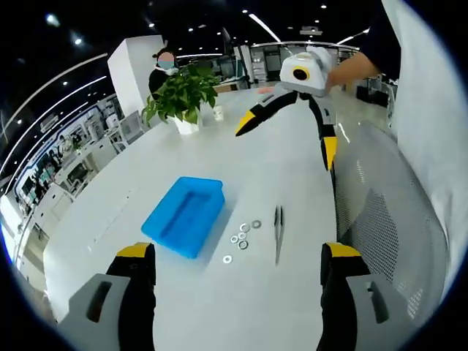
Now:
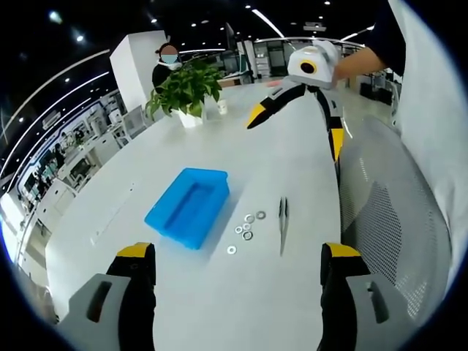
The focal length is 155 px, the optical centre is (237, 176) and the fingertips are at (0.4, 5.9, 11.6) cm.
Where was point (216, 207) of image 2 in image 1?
[212, 216]
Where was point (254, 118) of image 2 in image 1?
[242, 125]
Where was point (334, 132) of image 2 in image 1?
[327, 141]
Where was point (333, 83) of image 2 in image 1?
[326, 90]
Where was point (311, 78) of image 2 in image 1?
[303, 85]
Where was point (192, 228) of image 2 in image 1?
[188, 237]
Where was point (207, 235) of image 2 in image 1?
[203, 243]
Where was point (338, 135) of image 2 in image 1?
[331, 143]
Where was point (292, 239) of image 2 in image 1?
[287, 248]
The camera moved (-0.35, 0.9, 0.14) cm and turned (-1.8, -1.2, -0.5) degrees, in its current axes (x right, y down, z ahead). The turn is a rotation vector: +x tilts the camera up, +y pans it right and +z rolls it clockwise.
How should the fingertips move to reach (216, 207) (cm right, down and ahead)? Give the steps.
In image 1: (212, 216)
Lens distortion: small
With the camera's turn undone = (212, 216) rotated by (1.8, 1.2, 0.5) degrees = (215, 211)
Disparity in y = 211 − 207 = 4 px, too small to triangulate
Depth by eye ≈ 30.3 cm
Right of the camera = (x − centre x) × depth ÷ focal length = (216 − 237) × 30.3 ÷ 155 = -4.1 cm
Down from the camera = (y − centre y) × depth ÷ focal length = (207 − 176) × 30.3 ÷ 155 = 6.1 cm
Offset = (right, down, depth) − fingertips = (-4.1, 6.1, 30.3) − (0.4, 5.9, 11.6) = (-4.5, 0.2, 18.7) cm
Would the fingertips close on that exact spot? no
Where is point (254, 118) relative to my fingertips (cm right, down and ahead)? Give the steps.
In image 1: (242, 125)
Lens distortion: small
With the camera's turn undone = (242, 125) rotated by (1.8, 1.2, 0.5) degrees = (246, 120)
Disparity in x = 246 − 254 = -8 px, too small to triangulate
Depth by eye ≈ 25.9 cm
Right of the camera ≈ 3.0 cm
Down from the camera ≈ -10.3 cm
Offset = (right, down, depth) − fingertips = (3.0, -10.3, 25.9) − (0.4, 5.9, 11.6) = (2.6, -16.2, 14.3) cm
Would the fingertips close on that exact spot? no
